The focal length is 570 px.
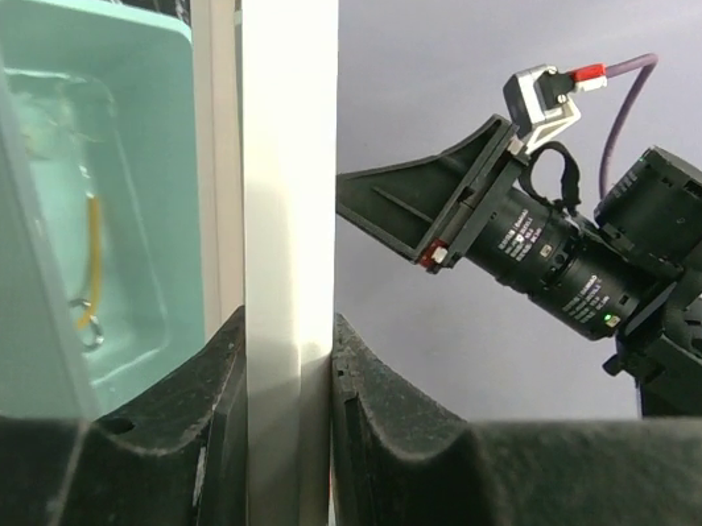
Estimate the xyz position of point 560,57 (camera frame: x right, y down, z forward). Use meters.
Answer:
(0.251, -0.248, 0.702)

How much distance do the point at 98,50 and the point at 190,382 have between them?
45.1cm

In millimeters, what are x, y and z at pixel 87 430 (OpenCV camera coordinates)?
(-15, 10, 32)

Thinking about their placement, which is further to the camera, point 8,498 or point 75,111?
point 75,111

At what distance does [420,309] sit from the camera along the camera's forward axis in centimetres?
80.2

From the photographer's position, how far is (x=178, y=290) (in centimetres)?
54.7

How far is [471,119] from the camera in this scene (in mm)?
745

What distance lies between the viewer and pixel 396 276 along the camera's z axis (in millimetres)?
806

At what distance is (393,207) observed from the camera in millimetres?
363

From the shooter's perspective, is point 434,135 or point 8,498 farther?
point 434,135

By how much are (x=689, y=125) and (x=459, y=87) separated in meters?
0.26

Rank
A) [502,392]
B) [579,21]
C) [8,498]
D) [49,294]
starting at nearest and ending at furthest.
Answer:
[8,498], [49,294], [579,21], [502,392]

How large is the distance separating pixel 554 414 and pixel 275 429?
2.414 feet

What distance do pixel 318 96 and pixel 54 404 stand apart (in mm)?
320

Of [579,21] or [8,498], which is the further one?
[579,21]

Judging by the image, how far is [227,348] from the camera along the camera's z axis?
0.11 m

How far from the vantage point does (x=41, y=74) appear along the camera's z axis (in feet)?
1.56

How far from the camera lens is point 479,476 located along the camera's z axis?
1.29 inches

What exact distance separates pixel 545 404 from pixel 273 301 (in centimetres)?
73.8

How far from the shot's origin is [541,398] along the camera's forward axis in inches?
30.27

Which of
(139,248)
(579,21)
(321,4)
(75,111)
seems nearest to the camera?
(321,4)

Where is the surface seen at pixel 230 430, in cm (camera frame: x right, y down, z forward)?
(-1.5, 2.1, 7.0)

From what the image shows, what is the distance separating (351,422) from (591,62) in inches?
28.62
